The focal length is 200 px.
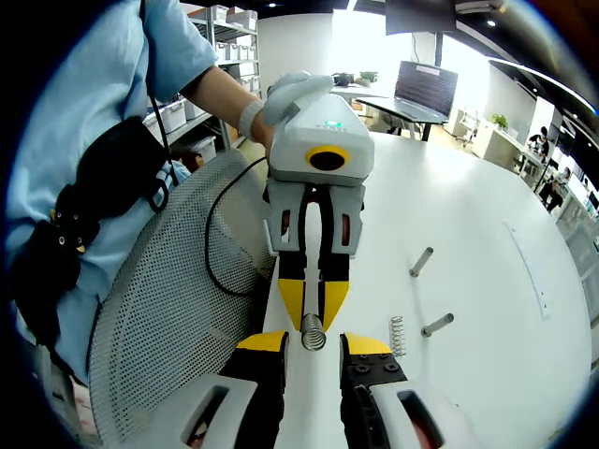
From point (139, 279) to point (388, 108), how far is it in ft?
2.82

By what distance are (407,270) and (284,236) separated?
0.21m

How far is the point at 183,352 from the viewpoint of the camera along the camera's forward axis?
6.31 inches

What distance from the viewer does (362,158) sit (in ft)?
0.38

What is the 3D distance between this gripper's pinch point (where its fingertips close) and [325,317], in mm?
29

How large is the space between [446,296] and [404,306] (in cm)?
7.9

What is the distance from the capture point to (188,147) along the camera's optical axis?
148.5cm

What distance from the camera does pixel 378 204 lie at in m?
0.37

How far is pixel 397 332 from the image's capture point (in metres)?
0.21

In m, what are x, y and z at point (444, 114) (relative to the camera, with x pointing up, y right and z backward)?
(0.534, 0.580, -0.578)

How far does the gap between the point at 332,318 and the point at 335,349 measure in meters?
0.09

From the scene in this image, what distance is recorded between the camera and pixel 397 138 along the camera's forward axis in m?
0.62

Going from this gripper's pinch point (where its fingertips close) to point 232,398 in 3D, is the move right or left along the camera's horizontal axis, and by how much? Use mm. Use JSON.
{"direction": "left", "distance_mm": 29}

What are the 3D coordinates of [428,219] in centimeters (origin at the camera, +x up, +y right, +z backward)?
(3.9, 23.8, -34.4)

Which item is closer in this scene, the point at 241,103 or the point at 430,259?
the point at 241,103

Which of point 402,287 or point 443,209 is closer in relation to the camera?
point 402,287

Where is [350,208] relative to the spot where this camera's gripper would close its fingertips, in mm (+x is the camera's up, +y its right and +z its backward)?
(87, 31, -36)

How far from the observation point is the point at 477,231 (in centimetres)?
32.2

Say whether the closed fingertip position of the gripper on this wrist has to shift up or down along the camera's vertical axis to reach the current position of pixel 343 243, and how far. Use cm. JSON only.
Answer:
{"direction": "up", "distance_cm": 5.8}

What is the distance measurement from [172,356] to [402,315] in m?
0.28

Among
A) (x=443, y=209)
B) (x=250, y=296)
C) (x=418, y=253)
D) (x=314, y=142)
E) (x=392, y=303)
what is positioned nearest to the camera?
(x=314, y=142)

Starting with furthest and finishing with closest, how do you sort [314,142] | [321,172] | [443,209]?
[443,209] → [321,172] → [314,142]

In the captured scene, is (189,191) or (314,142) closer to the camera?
(314,142)

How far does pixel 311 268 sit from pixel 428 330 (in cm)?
18.4

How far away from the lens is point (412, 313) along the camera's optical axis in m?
0.23

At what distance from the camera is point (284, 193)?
159 mm

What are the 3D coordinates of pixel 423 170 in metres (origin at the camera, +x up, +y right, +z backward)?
(0.192, 0.323, -0.470)
